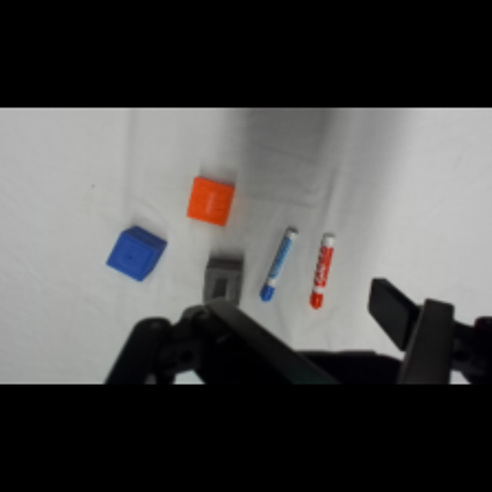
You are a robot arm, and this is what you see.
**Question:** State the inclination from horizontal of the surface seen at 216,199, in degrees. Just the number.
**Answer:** 1

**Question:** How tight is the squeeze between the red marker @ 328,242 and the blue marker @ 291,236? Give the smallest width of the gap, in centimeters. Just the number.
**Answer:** 4

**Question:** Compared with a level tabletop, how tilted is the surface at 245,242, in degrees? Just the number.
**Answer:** 0

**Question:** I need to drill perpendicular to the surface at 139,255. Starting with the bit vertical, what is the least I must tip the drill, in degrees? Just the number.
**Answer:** 2

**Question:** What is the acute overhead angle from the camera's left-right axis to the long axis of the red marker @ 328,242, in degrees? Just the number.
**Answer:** 81

